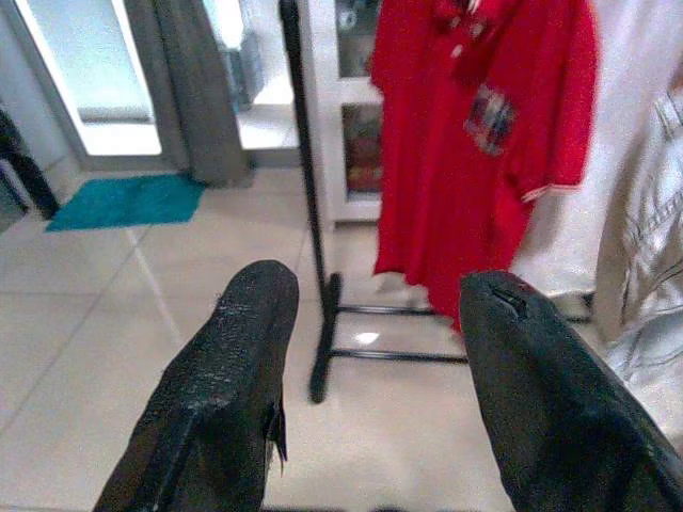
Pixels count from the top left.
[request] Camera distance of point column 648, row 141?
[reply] 0.583 m
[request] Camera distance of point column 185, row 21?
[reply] 1.256 m
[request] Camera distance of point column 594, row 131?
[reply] 0.612 m
